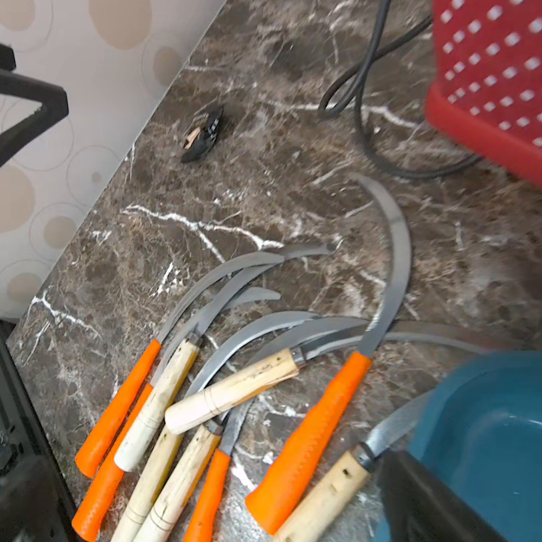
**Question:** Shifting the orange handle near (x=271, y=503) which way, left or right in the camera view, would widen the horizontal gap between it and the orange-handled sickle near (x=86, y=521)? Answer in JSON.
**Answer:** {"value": "right"}

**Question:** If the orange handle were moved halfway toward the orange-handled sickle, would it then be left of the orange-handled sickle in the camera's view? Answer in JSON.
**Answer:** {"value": "no"}

